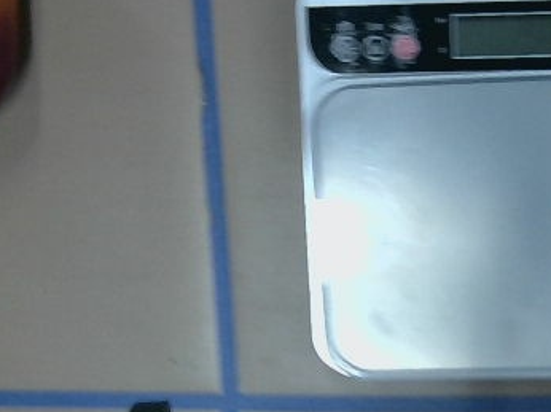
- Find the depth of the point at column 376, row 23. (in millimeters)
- About 372mm.
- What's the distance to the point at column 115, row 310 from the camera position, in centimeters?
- About 43.9cm.
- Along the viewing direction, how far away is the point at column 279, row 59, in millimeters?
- About 399mm.
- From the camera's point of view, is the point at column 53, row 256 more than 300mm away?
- Yes.
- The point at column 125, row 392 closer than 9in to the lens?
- No.
